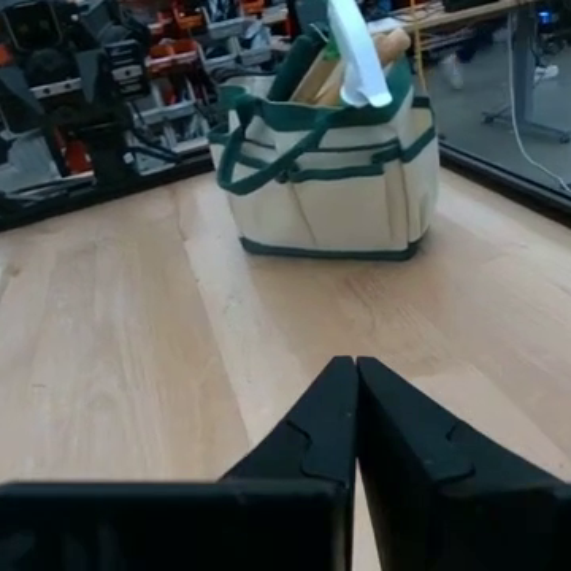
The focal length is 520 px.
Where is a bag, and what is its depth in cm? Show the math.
Position in the image: (327, 168)
Endpoints: (215, 164), (439, 158)
Apparent span = √((439 − 215)² + (164 − 158)²) = 224 px
True span ≈ 16.8 cm
Distance = focal length × true span ÷ apparent span = 520 × 16.8 ÷ 224 = 39.0 cm
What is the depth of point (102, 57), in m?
0.513
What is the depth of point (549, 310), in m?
0.344
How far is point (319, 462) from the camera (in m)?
0.062
